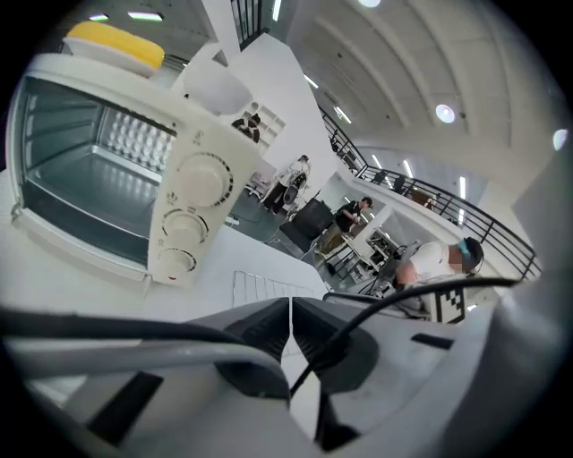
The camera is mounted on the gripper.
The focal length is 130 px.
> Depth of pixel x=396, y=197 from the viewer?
3.3 m.
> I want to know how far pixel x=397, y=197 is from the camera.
3.2 m.
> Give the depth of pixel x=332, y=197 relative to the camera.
5.0 m.
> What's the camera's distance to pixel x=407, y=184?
3.4 m.
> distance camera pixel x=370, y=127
4.0 m.
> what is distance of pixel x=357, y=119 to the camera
4.0 m.
